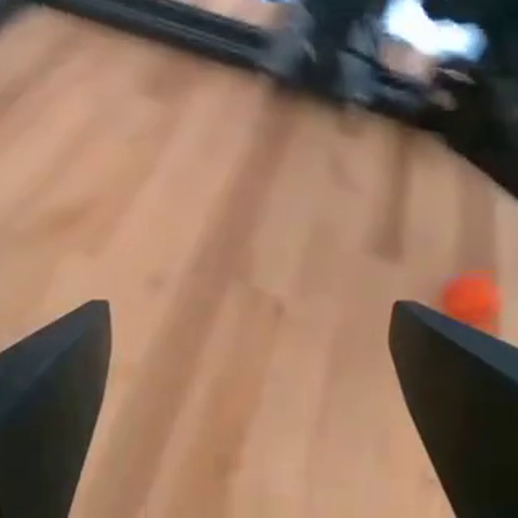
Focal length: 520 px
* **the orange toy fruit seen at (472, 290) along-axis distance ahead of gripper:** 30.2 cm
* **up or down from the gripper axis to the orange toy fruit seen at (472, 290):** down
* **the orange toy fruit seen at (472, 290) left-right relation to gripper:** right
